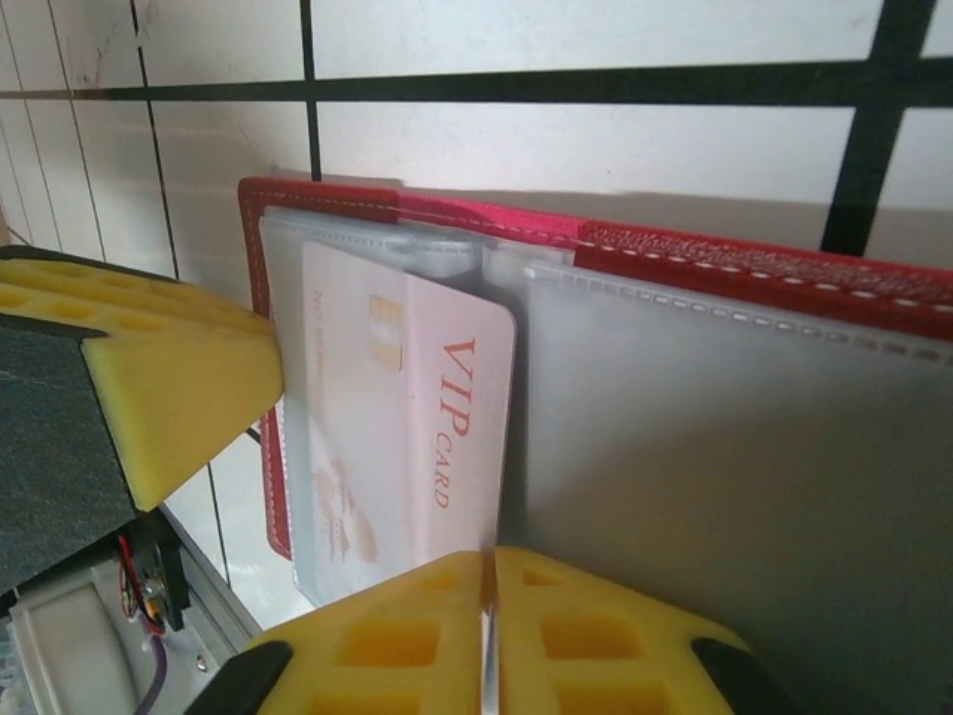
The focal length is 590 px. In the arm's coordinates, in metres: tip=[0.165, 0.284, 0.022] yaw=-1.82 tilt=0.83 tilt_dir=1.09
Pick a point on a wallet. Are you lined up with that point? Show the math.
Wallet: at (745, 253)
Where the gripper would land if lowered straight down: (529, 555)
Offset right in the image ≈ 0.030 m
Offset up in the image ≈ 0.053 m
Image right, in the arm's axes = (cos(yaw), sin(yaw)) = (cos(-1.82), sin(-1.82)) = (-0.247, -0.969)
Image up, in the arm's axes = (-sin(yaw), cos(yaw)) = (0.969, -0.247)
Move = offset right × image right + offset up × image up = 0.030 × (-0.247, -0.969) + 0.053 × (0.969, -0.247) = (0.044, -0.042) m
New position = tip + move = (0.165, 0.284) + (0.044, -0.042) = (0.209, 0.242) m
Length of the move = √(0.044² + (-0.042)²) = 0.061 m
Lined up (within 0.02 m)? 0.061 ≥ 0.02, so no
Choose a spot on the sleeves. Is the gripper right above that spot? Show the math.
Sleeves: at (715, 447)
Where the gripper would land if lowered straight down: (529, 555)
Offset right in the image ≈ 0.029 m
Offset up in the image ≈ 0.030 m
Image right, in the arm's axes = (cos(yaw), sin(yaw)) = (cos(-1.82), sin(-1.82)) = (-0.247, -0.969)
Image up, in the arm's axes = (-sin(yaw), cos(yaw)) = (0.969, -0.247)
Move = offset right × image right + offset up × image up = 0.029 × (-0.247, -0.969) + 0.030 × (0.969, -0.247) = (0.022, -0.036) m
New position = tip + move = (0.165, 0.284) + (0.022, -0.036) = (0.187, 0.248) m
Length of the move = √(0.022² + (-0.036)²) = 0.042 m
Lined up (within 0.02 m)? 0.042 ≥ 0.02, so no
